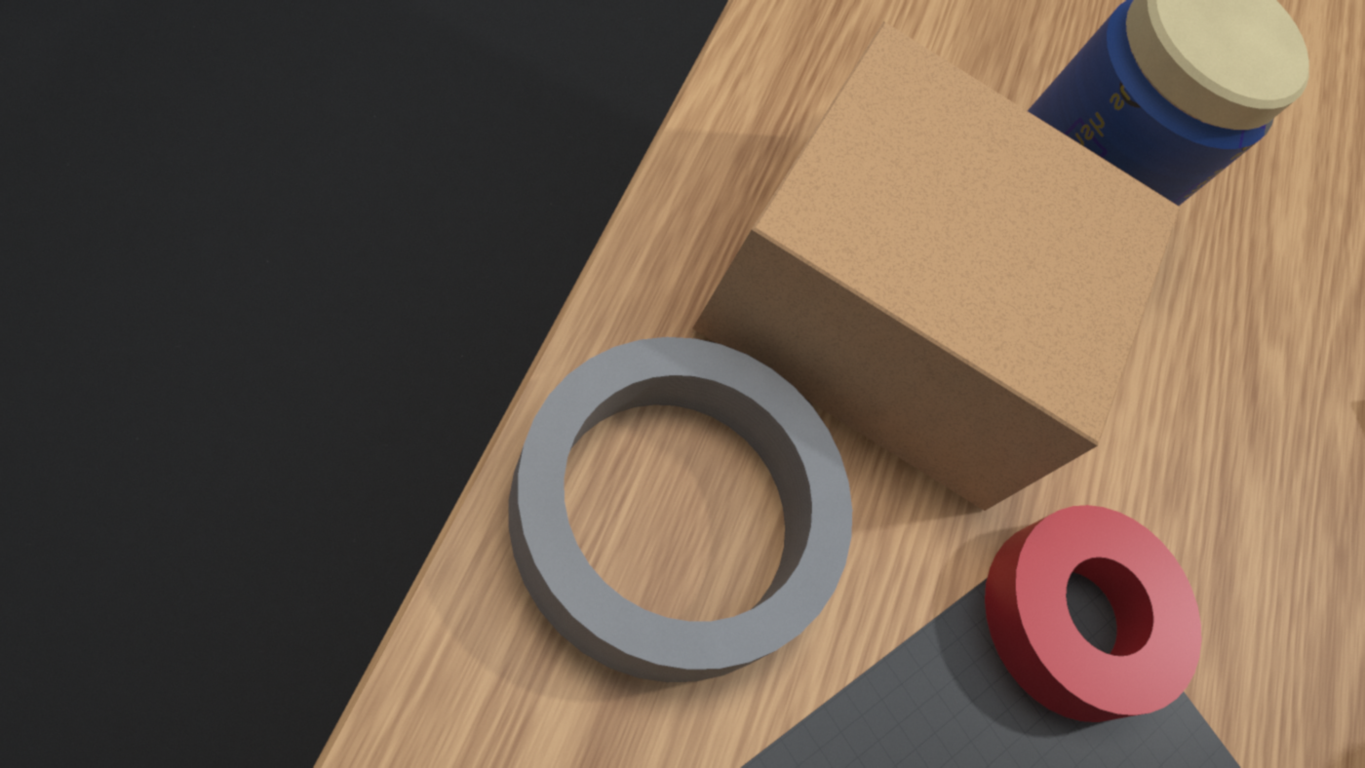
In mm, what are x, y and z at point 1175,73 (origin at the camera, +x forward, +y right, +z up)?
(339, 161, 101)

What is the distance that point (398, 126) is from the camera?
1.199 metres

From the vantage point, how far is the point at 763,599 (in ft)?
1.027

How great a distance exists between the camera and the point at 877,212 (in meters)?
0.315

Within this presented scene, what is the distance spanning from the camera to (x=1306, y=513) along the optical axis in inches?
15.60

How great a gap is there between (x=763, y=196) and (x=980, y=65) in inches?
5.26

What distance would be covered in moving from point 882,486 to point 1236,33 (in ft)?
0.631

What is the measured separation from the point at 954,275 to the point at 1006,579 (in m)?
0.101

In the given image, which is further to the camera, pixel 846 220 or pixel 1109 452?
pixel 1109 452

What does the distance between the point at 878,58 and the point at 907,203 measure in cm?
5.6

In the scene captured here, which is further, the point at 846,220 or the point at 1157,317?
the point at 1157,317

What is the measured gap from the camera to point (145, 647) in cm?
91.3

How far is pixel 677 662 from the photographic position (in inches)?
11.22

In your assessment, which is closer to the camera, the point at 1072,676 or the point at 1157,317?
the point at 1072,676

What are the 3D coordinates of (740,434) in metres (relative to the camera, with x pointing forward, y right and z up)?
(0.345, 0.019, -0.017)

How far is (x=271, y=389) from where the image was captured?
1036 millimetres

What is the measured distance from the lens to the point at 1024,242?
0.326 metres
